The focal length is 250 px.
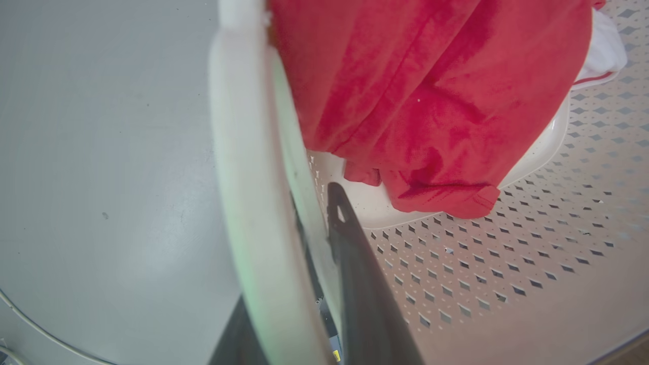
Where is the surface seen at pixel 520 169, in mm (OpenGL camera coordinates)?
(215, 4, -268)

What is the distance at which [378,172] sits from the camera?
0.24 meters

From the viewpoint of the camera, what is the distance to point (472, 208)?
24.8 centimetres

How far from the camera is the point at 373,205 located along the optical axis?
253 millimetres

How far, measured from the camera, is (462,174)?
0.747 ft

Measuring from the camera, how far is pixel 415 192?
246mm

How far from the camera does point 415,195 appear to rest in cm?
24.5

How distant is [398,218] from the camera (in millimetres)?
265

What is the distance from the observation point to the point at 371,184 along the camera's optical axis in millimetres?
246

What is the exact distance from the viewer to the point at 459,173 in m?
0.23
